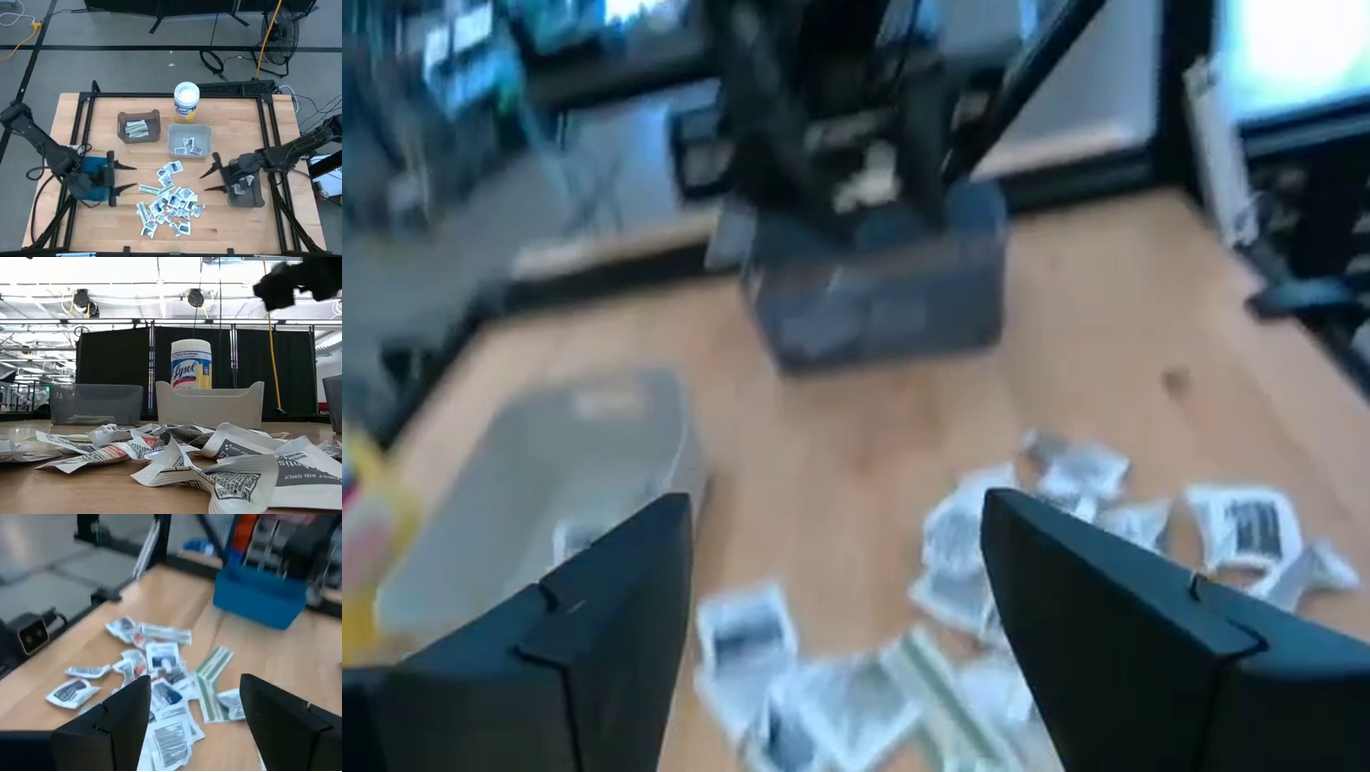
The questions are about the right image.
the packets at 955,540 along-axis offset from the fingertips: 22.9 cm
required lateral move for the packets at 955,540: right
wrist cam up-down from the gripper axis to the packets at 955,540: down by 14.7 cm
